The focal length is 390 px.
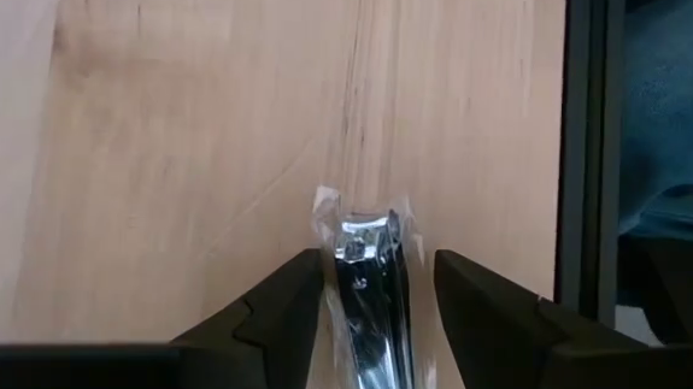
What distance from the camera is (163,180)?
9.9 cm

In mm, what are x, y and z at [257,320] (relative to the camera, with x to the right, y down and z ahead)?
(-15, 22, 66)

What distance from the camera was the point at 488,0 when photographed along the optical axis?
11.2 centimetres

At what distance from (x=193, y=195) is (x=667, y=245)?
0.450 ft

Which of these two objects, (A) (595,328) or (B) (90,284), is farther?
(B) (90,284)

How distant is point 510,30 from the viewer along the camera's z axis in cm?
11.2

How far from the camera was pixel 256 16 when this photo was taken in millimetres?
104

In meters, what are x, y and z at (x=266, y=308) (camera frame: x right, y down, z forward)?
(-0.015, 0.021, 0.071)

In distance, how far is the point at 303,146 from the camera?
103mm

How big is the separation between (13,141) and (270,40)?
69mm

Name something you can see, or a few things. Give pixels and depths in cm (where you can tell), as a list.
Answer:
- clear wrapper (371, 282)
- black frame rail (588, 163): 11.2 cm

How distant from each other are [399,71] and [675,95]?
0.083 metres

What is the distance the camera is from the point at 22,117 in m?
0.096

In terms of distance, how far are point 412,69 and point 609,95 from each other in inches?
2.28

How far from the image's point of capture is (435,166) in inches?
4.23

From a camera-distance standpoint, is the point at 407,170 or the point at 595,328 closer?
the point at 595,328

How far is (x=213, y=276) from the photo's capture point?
3.90 inches
